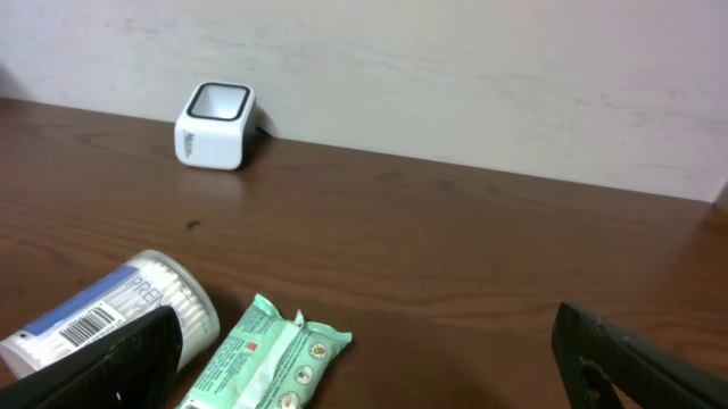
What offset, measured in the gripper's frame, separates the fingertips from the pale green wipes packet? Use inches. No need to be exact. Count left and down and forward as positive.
2, 5, 3
